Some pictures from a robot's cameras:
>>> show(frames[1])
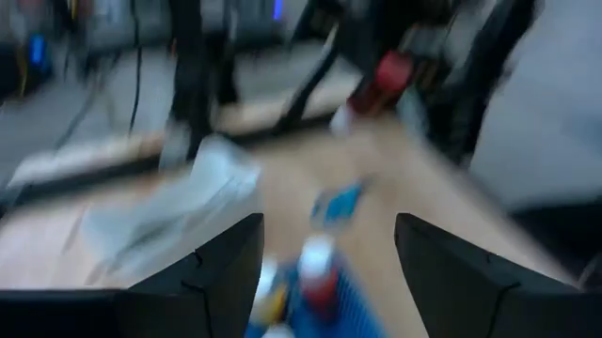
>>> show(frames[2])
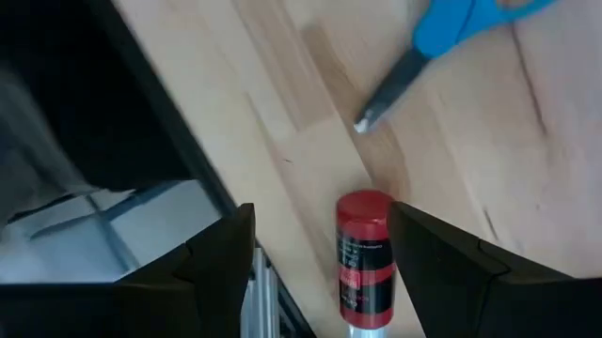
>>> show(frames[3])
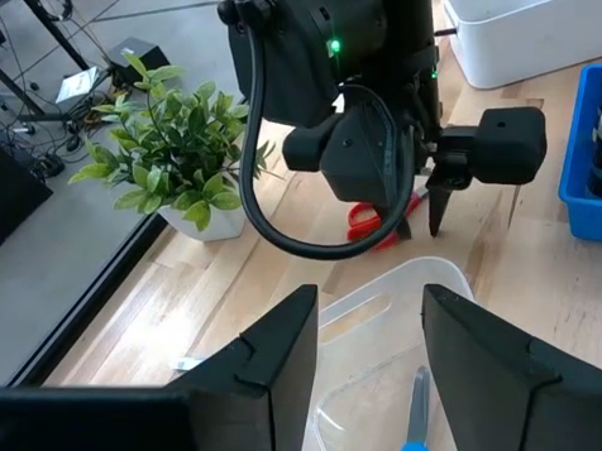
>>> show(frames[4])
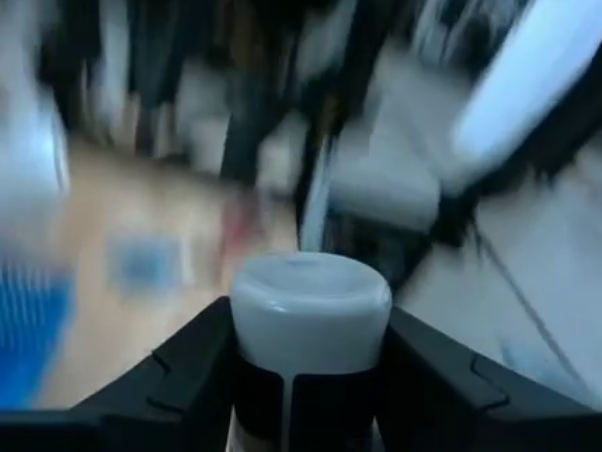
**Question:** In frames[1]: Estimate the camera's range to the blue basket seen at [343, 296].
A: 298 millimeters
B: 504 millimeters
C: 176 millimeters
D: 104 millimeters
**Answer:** A

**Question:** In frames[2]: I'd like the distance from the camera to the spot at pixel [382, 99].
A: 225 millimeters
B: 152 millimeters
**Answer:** B

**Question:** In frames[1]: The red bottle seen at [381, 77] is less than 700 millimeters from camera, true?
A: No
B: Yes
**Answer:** B

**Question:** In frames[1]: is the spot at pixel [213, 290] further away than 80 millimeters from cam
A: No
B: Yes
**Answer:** A

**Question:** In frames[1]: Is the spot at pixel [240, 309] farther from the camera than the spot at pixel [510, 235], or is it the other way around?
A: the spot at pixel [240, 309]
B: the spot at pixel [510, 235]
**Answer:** B

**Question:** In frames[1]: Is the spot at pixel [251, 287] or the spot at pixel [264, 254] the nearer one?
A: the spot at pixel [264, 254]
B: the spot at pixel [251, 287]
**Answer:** B

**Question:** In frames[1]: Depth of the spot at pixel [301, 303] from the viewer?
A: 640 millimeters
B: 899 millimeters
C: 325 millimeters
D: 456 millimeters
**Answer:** C

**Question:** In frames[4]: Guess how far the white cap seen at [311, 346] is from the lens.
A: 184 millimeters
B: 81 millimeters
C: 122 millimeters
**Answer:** B

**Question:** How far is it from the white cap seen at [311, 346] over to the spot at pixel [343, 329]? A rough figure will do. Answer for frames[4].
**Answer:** 6 millimeters.

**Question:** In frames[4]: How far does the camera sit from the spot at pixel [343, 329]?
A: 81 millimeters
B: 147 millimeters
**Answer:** A

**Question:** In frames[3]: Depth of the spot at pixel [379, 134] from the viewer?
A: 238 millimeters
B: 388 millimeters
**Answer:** A

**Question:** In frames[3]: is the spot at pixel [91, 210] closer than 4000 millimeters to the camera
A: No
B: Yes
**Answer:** B

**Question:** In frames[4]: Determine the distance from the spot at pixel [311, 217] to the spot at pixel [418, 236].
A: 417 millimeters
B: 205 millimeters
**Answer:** B

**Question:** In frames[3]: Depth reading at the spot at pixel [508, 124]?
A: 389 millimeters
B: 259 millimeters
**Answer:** B

